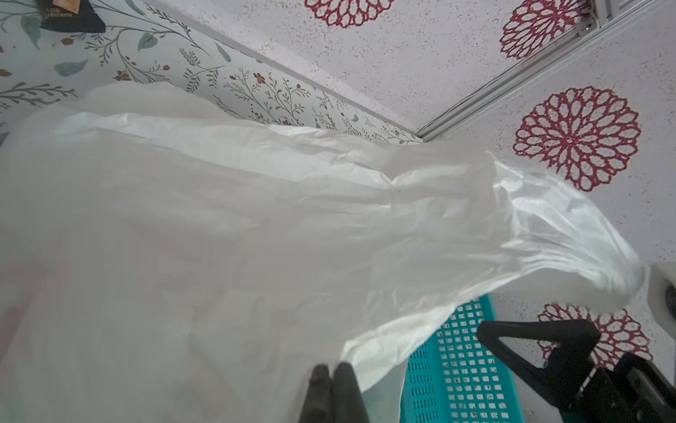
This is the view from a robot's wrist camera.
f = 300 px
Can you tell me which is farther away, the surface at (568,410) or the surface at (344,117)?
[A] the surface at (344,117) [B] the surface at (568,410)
A

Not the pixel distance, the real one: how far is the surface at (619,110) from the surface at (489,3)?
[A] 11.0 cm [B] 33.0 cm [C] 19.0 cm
B

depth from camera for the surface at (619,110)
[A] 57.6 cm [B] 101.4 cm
A

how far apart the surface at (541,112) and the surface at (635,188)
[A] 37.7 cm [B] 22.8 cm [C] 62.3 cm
B

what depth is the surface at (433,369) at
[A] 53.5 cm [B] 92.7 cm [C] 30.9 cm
A

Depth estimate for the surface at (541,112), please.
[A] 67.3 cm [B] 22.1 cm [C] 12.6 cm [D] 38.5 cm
A

